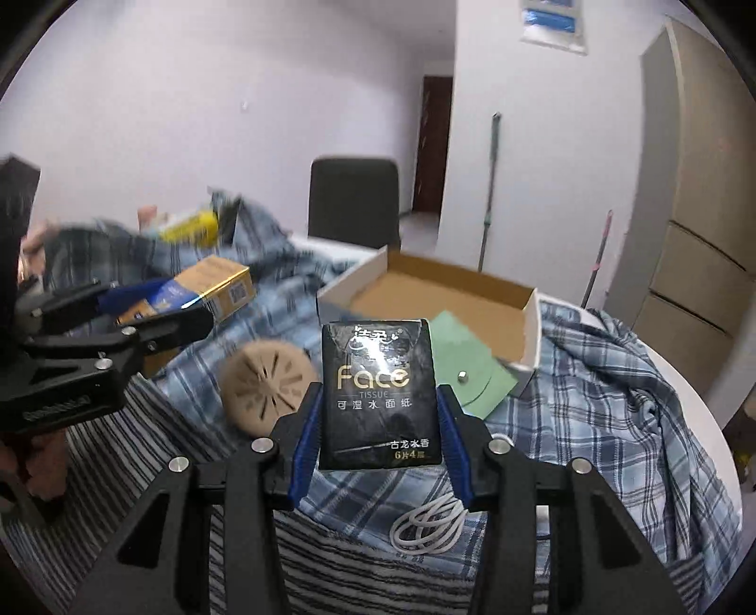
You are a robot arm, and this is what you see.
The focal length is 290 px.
The distance from the camera to the cardboard box seen at 395,285 comes out to 43 centimetres.
Between the tan round perforated disc seen at 266,379 and the blue plaid cloth seen at 597,400, the distance is 34 centimetres.
The depth of the blue plaid cloth seen at 597,400 is 25 centimetres.
